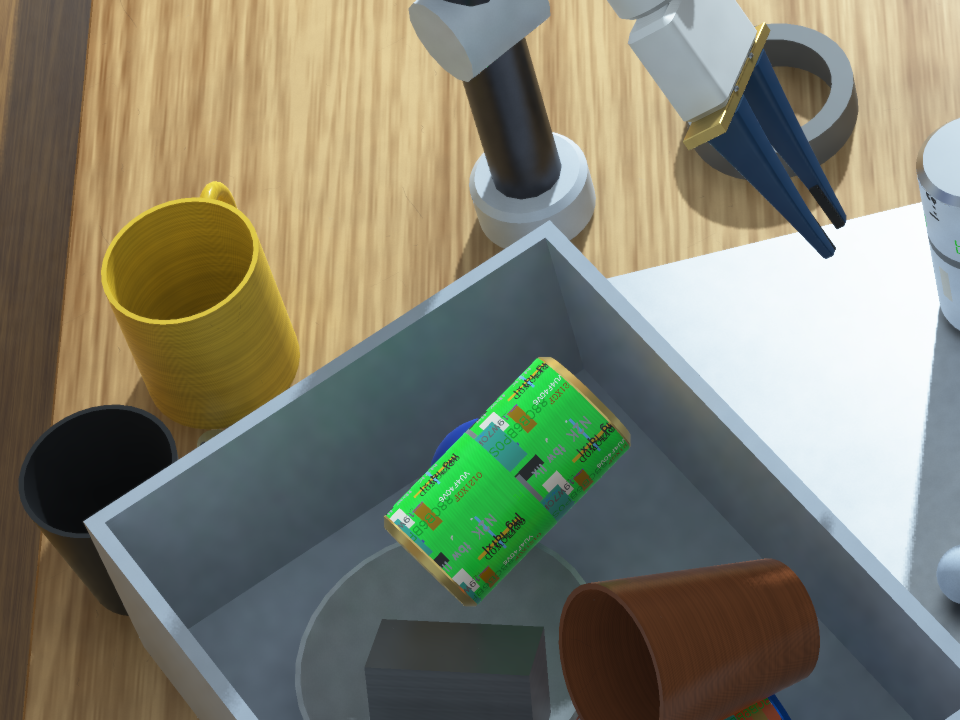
[INFO] the cup at (687, 642) z-depth: 1.9m
[INFO] Euclidean the can at (508, 480)–the mug at (187, 280): 0.4m
[INFO] sensor-to-mug at (187, 280) distance: 2.2m
[INFO] sensor-to-can at (508, 480) distance: 2.0m
[INFO] d(the block at (457, 672), the point at (356, 117)): 0.5m
[INFO] spatial distance the point at (191, 697) to the cup at (687, 642): 0.3m
